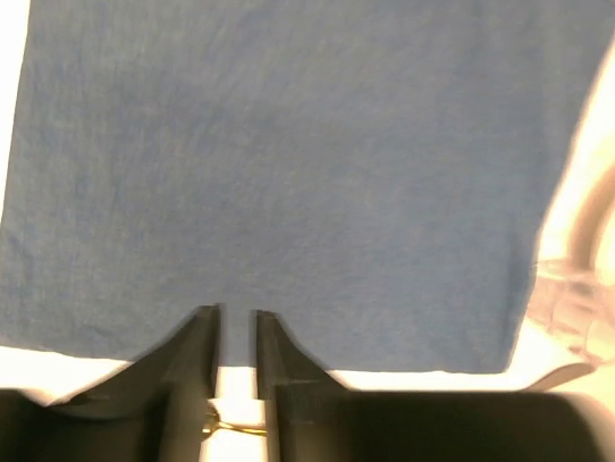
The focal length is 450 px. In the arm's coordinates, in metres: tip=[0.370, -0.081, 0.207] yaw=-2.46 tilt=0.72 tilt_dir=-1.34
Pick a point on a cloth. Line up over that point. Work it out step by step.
Cloth: at (337, 161)
Going straight down, the gripper lands at: (154, 232)
Error right in the image ~ 0.141 m
Error up in the image ~ 0.049 m
Image right, in the arm's axes = (cos(yaw), sin(yaw)) = (cos(-2.46), sin(-2.46)) = (-0.777, -0.630)
Image up, in the arm's axes = (-sin(yaw), cos(yaw)) = (0.630, -0.777)
Move = error right * image right + error up * image up = 0.141 * (-0.777, -0.630) + 0.049 * (0.630, -0.777) = (-0.079, -0.127) m
New position = tip + move = (0.370, -0.081) + (-0.079, -0.127) = (0.291, -0.208) m
Distance to move = sqrt((-0.079)**2 + (-0.127)**2) = 0.150 m
Lined up already (within 0.02 m)? 0.150 >= 0.02, so no
